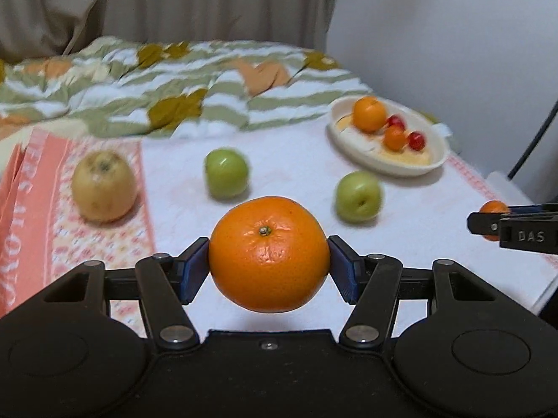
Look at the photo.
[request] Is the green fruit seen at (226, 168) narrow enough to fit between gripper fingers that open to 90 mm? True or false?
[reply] True.
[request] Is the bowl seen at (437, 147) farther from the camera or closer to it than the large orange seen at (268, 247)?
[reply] Farther.
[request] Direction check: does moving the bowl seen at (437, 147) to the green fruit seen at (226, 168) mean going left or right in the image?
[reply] Left.
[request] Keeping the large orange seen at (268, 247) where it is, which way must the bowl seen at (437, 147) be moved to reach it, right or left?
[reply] Left.
